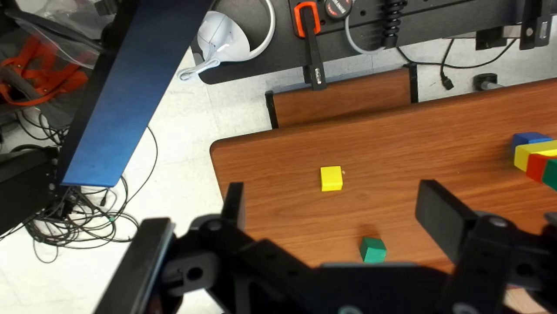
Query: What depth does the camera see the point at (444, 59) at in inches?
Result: Roughly 46.0in.
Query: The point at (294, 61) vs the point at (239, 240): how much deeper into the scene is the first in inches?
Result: Estimated 13.6in.
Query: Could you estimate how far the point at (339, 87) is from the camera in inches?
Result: About 43.4in.
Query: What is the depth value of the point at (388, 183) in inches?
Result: Approximately 19.5in.
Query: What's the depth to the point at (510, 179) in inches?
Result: Close to 19.2in.
